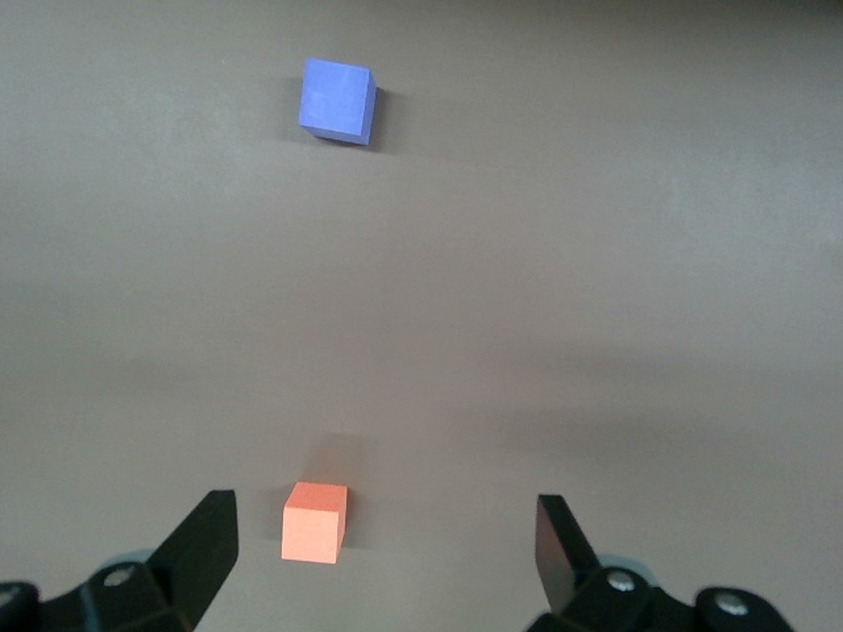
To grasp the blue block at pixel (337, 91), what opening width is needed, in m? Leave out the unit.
0.067
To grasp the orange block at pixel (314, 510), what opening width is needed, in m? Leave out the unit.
0.065
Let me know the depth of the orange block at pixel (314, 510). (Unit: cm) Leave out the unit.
55.1
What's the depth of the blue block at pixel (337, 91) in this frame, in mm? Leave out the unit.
469
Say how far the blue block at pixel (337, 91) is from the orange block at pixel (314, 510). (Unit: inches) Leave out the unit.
16.8
